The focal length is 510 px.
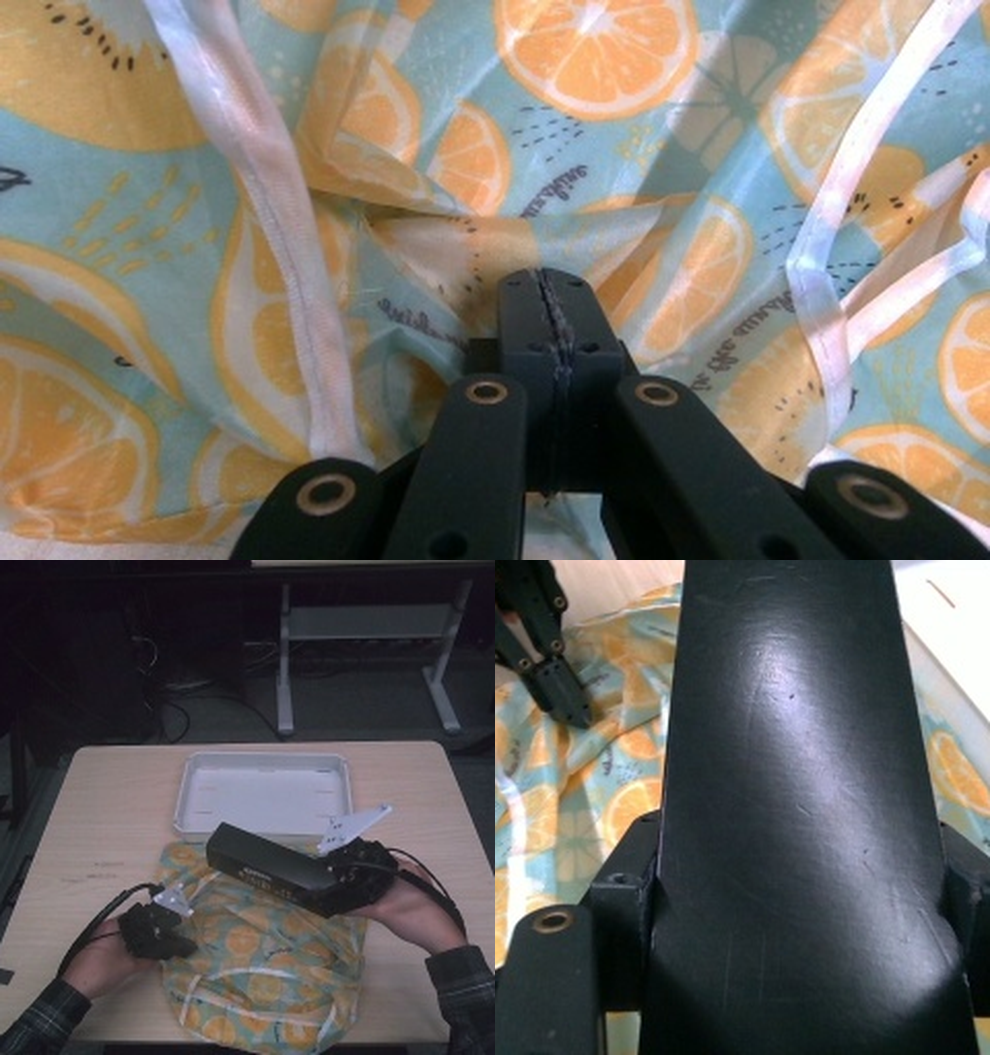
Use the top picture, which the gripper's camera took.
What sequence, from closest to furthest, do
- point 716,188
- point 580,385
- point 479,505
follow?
1. point 479,505
2. point 580,385
3. point 716,188

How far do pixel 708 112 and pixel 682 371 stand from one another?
6.2 cm

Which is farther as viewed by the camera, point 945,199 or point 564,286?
point 945,199

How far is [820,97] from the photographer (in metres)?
0.107

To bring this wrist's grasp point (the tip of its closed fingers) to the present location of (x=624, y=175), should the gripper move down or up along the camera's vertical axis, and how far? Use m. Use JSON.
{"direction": "up", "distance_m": 0.032}

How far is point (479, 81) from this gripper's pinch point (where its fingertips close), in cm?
5.7

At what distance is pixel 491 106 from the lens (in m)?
0.120

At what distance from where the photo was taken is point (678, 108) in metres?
0.123

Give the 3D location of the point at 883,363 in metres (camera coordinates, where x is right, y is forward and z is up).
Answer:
(0.088, 0.114, -0.019)

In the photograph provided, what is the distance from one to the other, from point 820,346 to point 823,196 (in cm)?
3.2

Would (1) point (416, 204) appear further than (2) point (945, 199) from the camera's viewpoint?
No

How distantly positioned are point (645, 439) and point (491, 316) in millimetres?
42

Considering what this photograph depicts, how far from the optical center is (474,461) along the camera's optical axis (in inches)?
2.29

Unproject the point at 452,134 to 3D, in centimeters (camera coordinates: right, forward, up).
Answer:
(-1.0, 11.8, 3.4)

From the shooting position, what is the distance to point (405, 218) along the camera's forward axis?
9.4 cm

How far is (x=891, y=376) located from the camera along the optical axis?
0.375ft

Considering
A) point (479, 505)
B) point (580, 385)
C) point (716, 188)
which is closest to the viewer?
point (479, 505)

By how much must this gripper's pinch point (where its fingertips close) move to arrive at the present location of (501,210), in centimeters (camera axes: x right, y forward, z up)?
(-0.8, 0.3, 2.3)

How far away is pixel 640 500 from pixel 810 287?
69 millimetres

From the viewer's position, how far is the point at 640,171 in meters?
0.122

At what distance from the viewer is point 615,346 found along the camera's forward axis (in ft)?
0.251

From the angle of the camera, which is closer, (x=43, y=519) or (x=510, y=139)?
(x=43, y=519)

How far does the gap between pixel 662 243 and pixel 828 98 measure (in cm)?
4.7

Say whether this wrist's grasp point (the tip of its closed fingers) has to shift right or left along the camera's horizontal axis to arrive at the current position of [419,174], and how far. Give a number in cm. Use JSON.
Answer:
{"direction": "left", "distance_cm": 2.6}

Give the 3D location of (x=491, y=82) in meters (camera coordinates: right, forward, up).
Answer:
(-0.001, 0.120, 0.047)

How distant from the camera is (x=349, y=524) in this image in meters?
0.053
